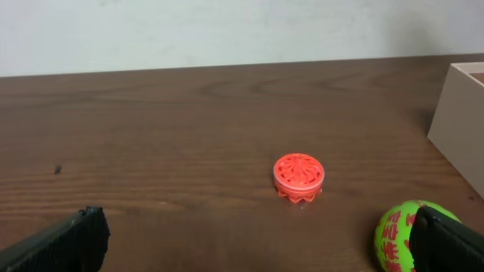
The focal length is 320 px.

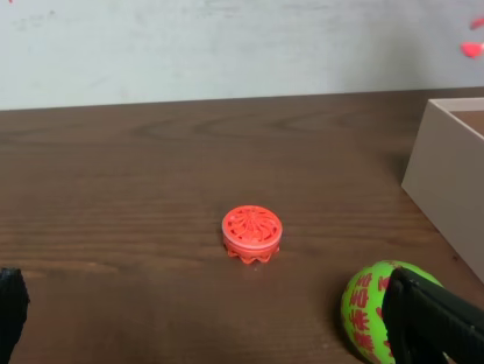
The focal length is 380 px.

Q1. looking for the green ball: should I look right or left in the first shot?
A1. right

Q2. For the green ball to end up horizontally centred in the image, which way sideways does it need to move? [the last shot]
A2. left

